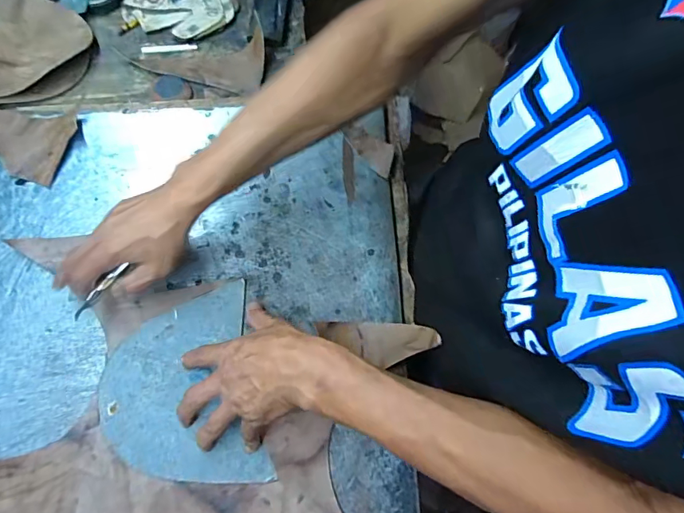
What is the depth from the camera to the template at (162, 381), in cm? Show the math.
Opposite edges: (231, 280), (231, 484)
Real size parallel to the image plane ~ 20.6 cm
Size in pixels = 484 - 280 = 204 px
Focal length ~ 440 px
Depth = focal length * real size / size in pixels = 440 * 20.6 / 204 = 44.4 cm
